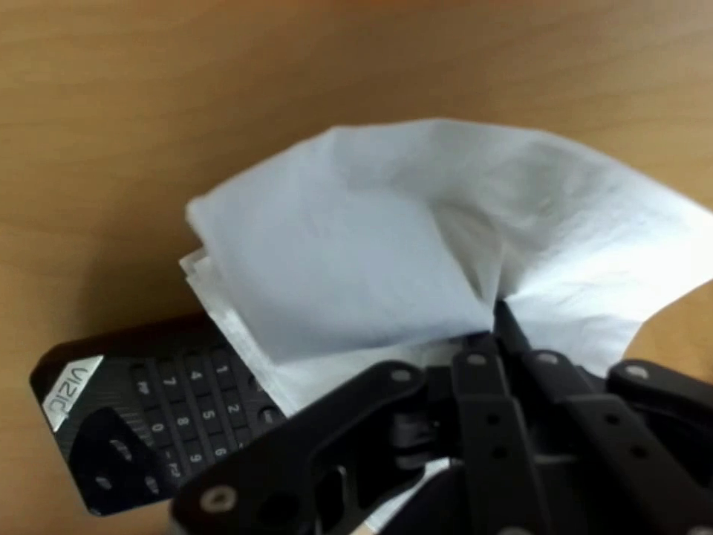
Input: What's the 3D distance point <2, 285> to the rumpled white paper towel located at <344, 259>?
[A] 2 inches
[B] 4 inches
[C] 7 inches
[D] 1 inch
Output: B
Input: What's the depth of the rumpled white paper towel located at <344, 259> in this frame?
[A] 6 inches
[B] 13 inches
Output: A
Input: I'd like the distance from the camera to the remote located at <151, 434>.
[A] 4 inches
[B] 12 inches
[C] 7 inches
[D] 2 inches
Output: C
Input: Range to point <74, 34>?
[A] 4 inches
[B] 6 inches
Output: B
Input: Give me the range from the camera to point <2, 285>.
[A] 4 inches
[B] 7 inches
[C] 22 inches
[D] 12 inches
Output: B
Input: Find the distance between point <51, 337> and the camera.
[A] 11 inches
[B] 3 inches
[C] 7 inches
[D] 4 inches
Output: C
